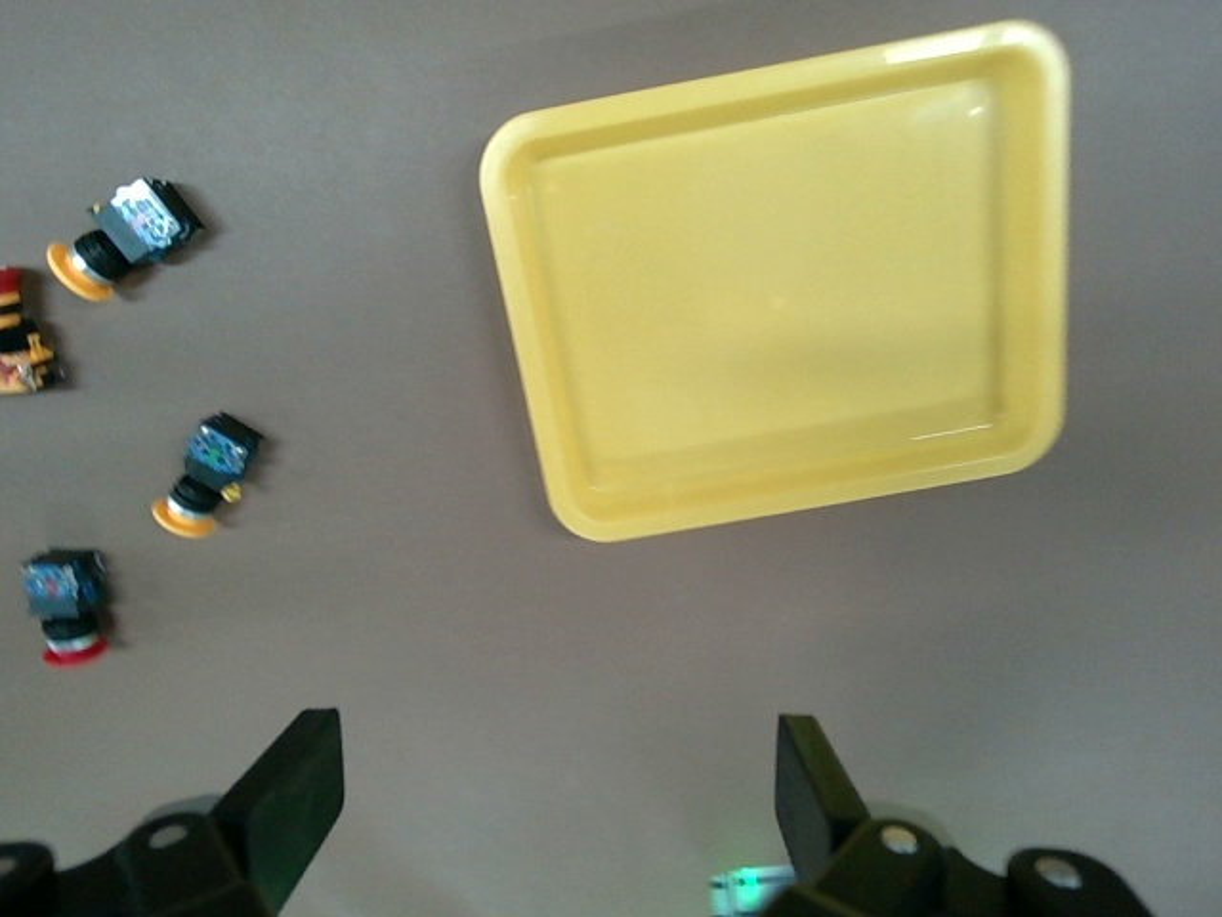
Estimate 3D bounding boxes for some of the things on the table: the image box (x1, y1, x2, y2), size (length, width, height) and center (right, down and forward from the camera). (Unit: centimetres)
small black toy figure: [46, 178, 202, 302]; [9.3, 4.1, 2.9]; [-29.2, -13.2, 44.5] cm
yellow plastic tray: [481, 21, 1067, 541]; [33.2, 26.5, 2.8]; [10.8, -9.7, 45.8] cm
small black toy figure: [153, 413, 263, 539]; [8.8, 4.1, 2.9]; [-26.5, 1.1, 49.2] cm
small black toy figure: [23, 548, 107, 667]; [8.3, 4.2, 2.9]; [-37.9, 10.3, 52.3] cm

